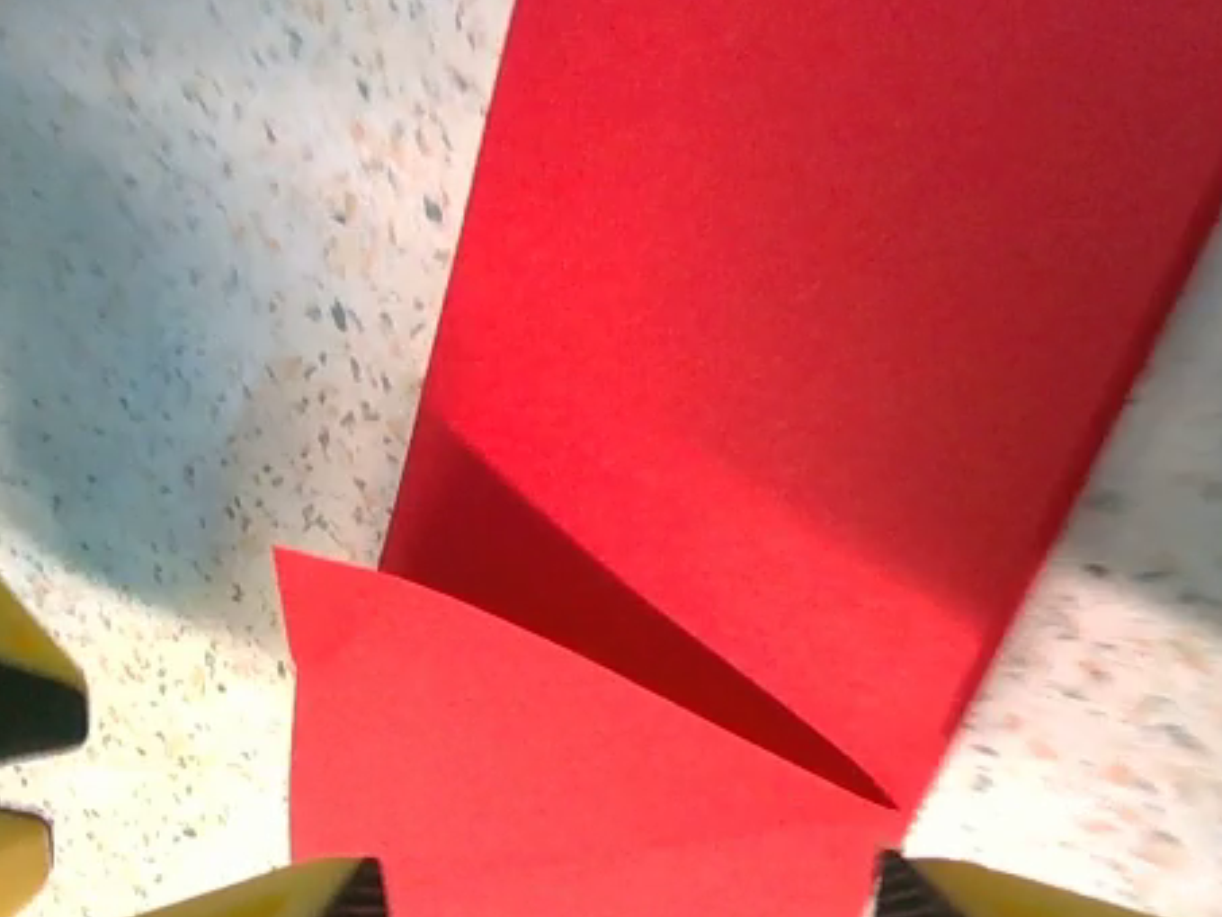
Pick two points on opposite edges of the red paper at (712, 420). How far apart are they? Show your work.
True size ≈ 9.4 cm
Endpoints: (451, 288), (1029, 580)
Size in pixels = √((1029 - 451)² + (580 - 288)²) = 648 px
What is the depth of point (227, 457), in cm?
19.8
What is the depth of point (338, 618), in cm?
18.9
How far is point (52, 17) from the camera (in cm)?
20.5
